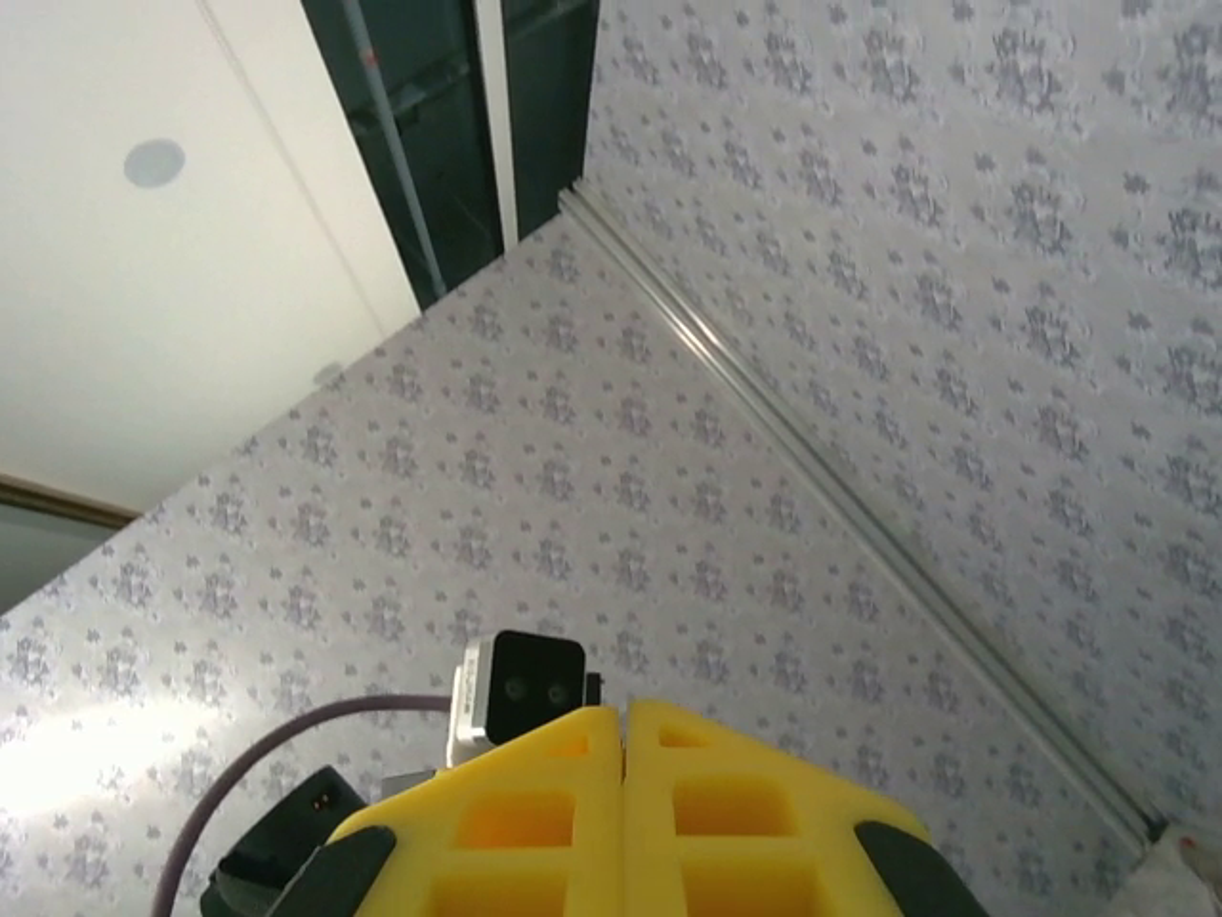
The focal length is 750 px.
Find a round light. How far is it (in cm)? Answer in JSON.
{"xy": [155, 163], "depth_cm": 175.5}
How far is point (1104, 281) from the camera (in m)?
0.43
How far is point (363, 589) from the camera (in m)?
0.79
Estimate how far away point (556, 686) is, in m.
0.28
